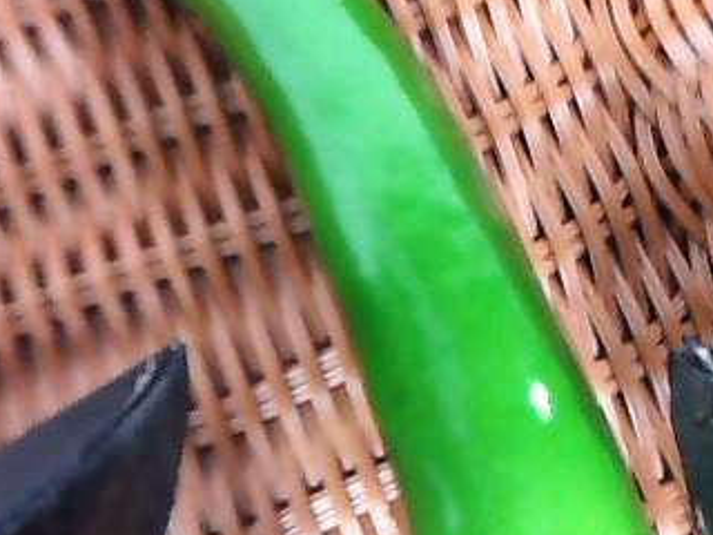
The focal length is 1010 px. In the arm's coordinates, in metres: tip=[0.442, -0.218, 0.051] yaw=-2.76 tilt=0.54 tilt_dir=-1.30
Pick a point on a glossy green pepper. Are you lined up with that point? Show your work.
Glossy green pepper: at (393, 237)
Spot straight below the gripper: (432, 375)
Gap right in the image ≈ -0.005 m
Gap up in the image ≈ 0.017 m
Image right, in the arm's axes = (cos(yaw), sin(yaw)) = (cos(-2.76), sin(-2.76)) = (-0.928, -0.372)
Image up, in the arm's axes = (-sin(yaw), cos(yaw)) = (0.372, -0.928)
Move = gap right × image right + gap up × image up = -0.005 × (-0.928, -0.372) + 0.017 × (0.372, -0.928) = (0.011, -0.014) m
Target = tip + move = (0.442, -0.218) + (0.011, -0.014) = (0.453, -0.232) m
Length of the move = √(0.011² + (-0.014)²) = 0.018 m
Lined up (within 0.02 m)? 0.018 < 0.02, so yes
